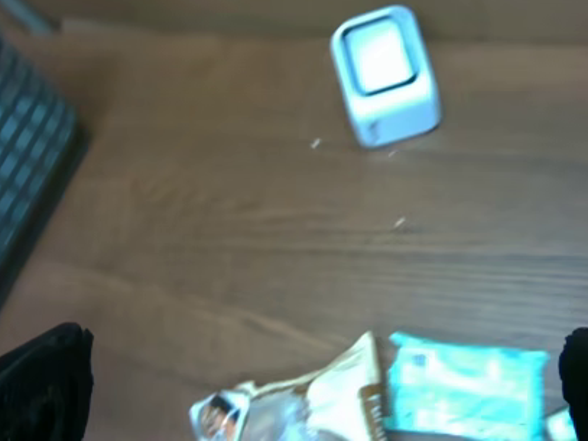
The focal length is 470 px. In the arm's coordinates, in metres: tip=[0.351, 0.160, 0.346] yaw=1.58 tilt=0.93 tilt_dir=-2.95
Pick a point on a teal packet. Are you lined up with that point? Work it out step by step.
Teal packet: pixel (463, 388)
Spot straight below the gripper: (435, 406)
Gap right in the image: about 0.023 m
Gap up in the image: about 0.014 m
Image right, in the arm's axes = (cos(yaw), sin(yaw)) = (cos(1.58), sin(1.58)) = (-0.009, 1.000)
Image up, in the arm's axes = (-sin(yaw), cos(yaw)) = (-1.000, -0.009)
Move = gap right * image right + gap up * image up = 0.023 * (-0.009, 1.000) + 0.014 * (-1.000, -0.009) = (-0.014, 0.023) m
Goal = tip + move = (0.351, 0.160) + (-0.014, 0.023) = (0.337, 0.183) m
Length of the move = sqrt((-0.014)^2 + 0.023^2) = 0.027 m
Lined up (within 0.02 m)? 0.027 >= 0.02, so no
